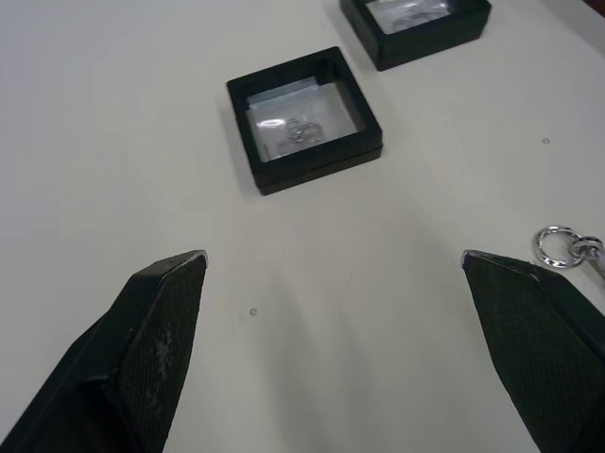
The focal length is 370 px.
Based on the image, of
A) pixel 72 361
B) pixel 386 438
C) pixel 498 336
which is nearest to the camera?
pixel 72 361

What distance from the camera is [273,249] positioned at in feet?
0.599

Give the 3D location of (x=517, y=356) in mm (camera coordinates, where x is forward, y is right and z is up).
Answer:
(76, 45, -27)

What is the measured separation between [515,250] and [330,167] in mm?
93

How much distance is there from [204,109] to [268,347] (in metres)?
0.146

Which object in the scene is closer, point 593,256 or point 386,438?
point 386,438

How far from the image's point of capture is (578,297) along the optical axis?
68 millimetres

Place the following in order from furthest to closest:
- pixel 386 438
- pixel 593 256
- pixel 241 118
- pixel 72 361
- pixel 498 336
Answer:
pixel 241 118
pixel 593 256
pixel 386 438
pixel 498 336
pixel 72 361

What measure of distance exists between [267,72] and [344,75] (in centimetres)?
4.3

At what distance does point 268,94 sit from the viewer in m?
0.210

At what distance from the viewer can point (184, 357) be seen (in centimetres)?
8.2

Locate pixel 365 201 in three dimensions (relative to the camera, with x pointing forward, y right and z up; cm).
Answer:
(18.7, 3.2, 1.2)

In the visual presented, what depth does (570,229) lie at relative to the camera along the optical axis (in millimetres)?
165

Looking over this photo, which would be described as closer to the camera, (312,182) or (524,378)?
(524,378)

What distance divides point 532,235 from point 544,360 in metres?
0.117

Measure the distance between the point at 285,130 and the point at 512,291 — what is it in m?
0.159

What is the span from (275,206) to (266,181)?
15 millimetres

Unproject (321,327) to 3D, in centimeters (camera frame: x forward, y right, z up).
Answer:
(16.3, 0.9, -4.5)

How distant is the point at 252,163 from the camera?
0.184 metres

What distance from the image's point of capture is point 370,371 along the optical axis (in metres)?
0.151

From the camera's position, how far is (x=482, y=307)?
0.092 meters

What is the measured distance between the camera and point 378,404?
14.3 centimetres
